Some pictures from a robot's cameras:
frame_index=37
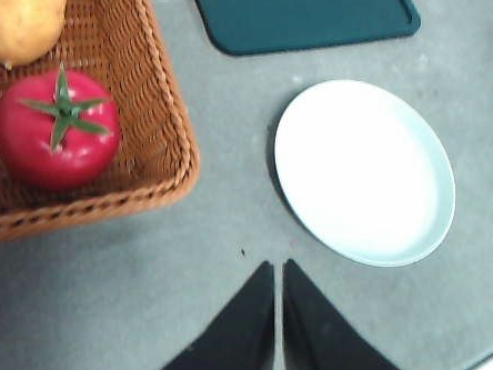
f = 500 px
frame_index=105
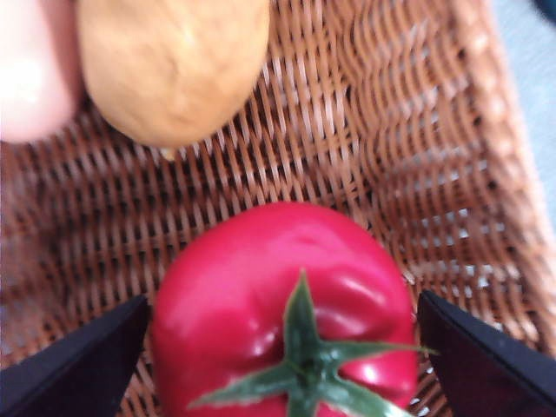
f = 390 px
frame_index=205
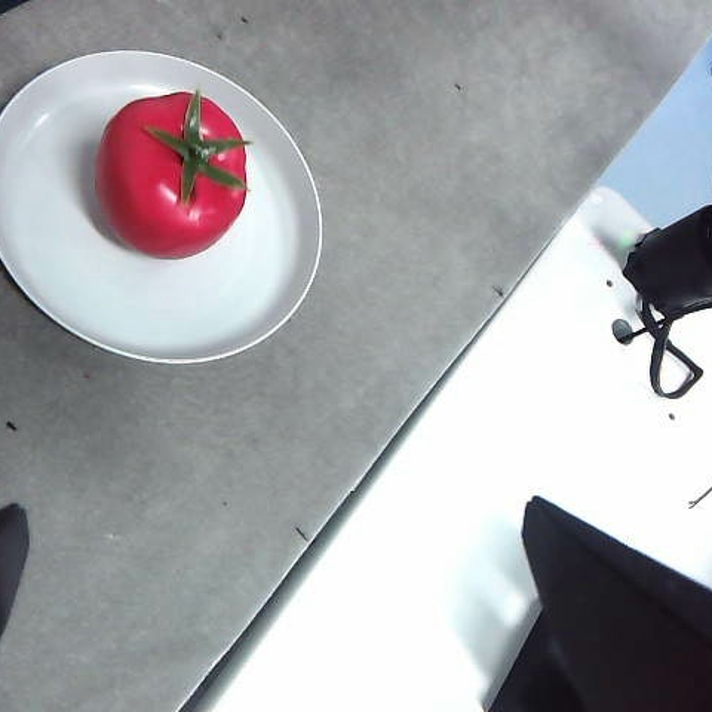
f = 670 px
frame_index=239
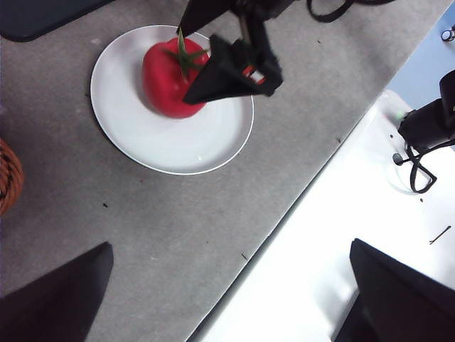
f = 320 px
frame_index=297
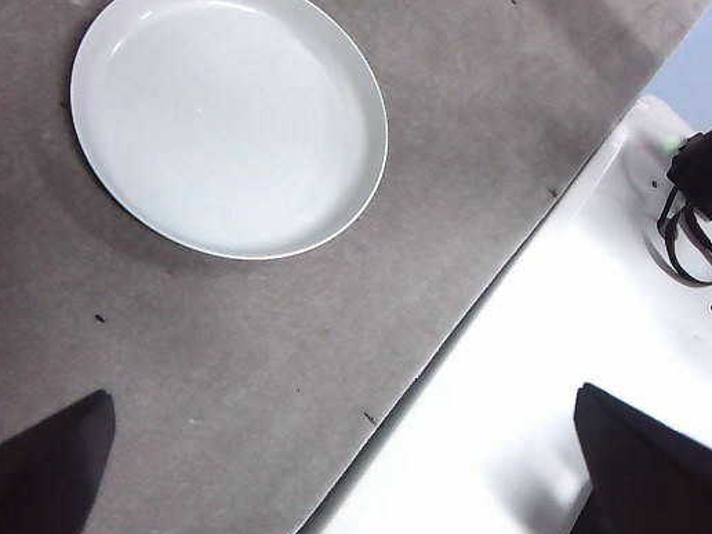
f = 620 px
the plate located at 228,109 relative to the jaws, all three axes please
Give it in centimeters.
7.4 cm to the left; 1.9 cm up; 28.4 cm forward
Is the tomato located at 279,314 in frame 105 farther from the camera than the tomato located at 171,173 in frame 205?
no
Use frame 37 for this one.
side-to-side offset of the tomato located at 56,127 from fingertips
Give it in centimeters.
13.9 cm to the left
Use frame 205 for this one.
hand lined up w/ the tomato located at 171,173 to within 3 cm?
no
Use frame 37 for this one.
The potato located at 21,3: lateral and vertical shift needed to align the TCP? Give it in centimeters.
17.9 cm to the left; 4.6 cm up
